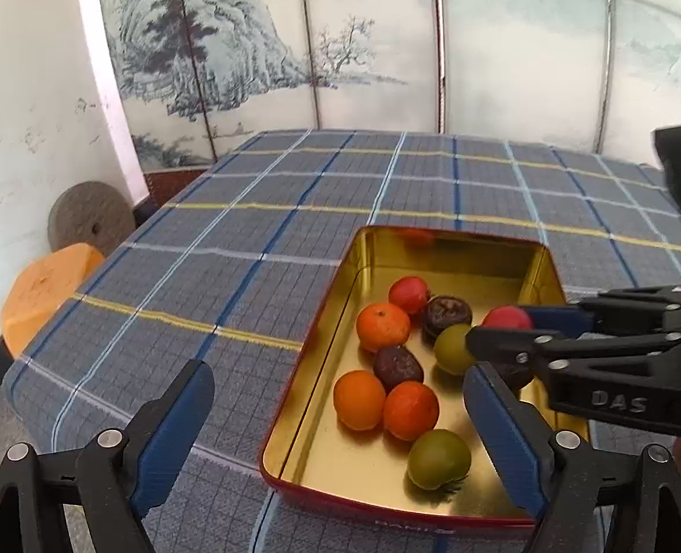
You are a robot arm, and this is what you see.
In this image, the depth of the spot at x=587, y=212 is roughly 40.7 cm.
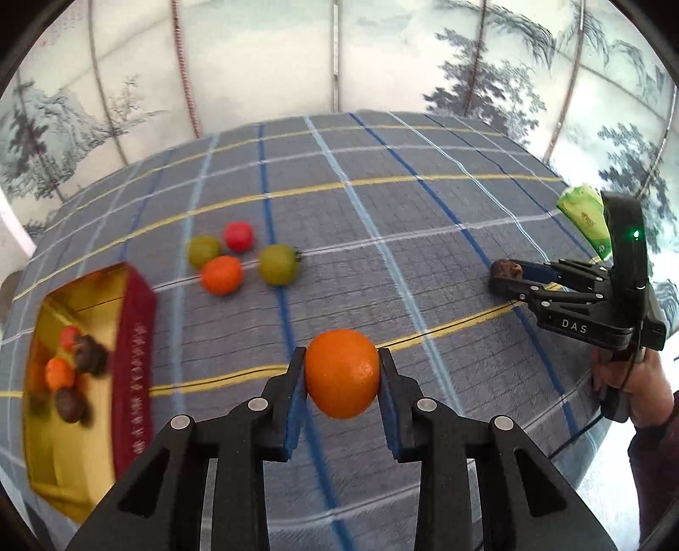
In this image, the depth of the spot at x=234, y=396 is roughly 16.6 cm.
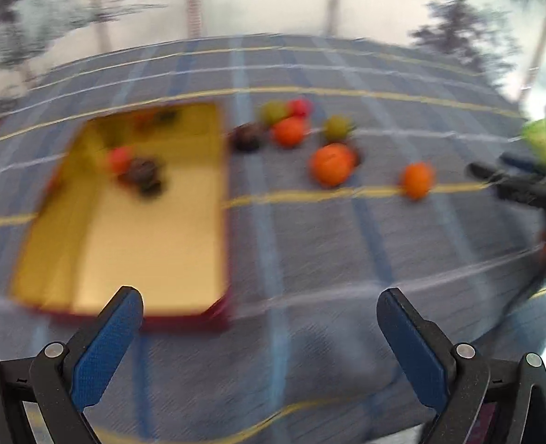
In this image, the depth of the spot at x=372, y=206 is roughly 27.9 cm.
